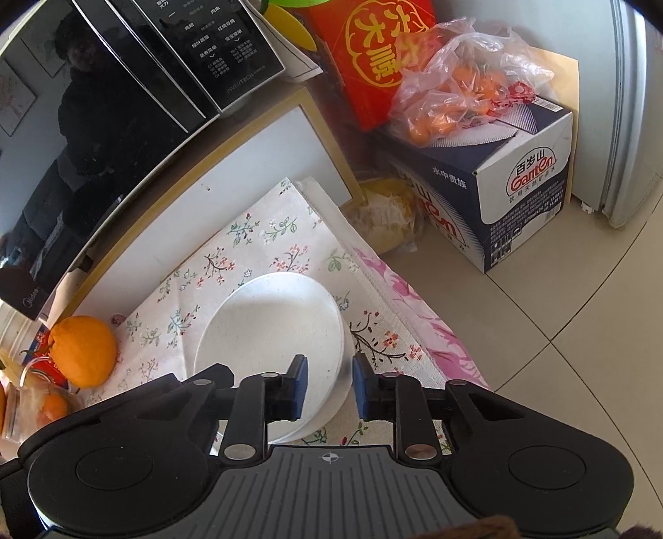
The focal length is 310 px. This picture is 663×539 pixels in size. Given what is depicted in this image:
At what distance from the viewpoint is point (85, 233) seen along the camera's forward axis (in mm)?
261

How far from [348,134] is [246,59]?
374 mm

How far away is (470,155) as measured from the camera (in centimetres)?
36.4

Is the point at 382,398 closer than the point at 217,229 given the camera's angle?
Yes

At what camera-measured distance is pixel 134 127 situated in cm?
22.8

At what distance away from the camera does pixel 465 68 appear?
30.7cm

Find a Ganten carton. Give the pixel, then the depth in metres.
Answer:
[517,194], 0.402 metres

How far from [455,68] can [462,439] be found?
419 millimetres

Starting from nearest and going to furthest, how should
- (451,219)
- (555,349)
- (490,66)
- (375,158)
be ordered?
(490,66) < (555,349) < (451,219) < (375,158)

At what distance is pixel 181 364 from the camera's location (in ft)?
0.902

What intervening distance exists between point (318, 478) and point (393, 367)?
0.469ft

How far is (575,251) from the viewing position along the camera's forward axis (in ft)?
1.494

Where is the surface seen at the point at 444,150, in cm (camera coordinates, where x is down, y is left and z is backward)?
(-19.6, -16.2, -39.2)

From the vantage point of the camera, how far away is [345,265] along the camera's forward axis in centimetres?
24.1

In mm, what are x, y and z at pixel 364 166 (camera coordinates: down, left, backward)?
(-256, -70, -618)

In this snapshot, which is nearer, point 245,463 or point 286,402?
point 245,463

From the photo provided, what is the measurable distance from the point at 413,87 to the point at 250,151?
254mm

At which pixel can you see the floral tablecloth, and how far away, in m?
(232, 257), 0.327 m

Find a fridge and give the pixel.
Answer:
[634,124]

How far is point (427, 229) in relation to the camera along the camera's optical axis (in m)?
0.624
